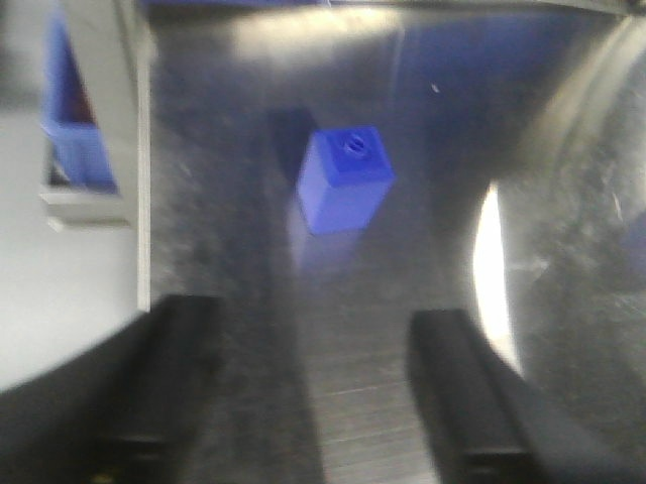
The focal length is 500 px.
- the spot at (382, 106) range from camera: 411 millimeters.
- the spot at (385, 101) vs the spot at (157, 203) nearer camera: The spot at (157, 203).
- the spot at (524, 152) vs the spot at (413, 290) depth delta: 81 millimeters.
